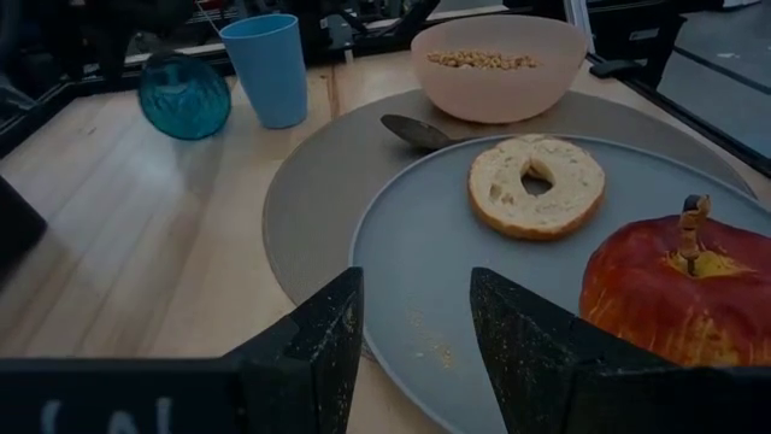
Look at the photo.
Suppose the image is rotated so its left edge becomes the top edge. Would the light blue cup be above or below the bagel?
Above

With pixel x increasing to the right, is the image centre's x minus the light blue cup's x-coordinate negative or positive?
Positive

Suppose the picture is shown in a mirror. Does the bagel then appear on the right?
No

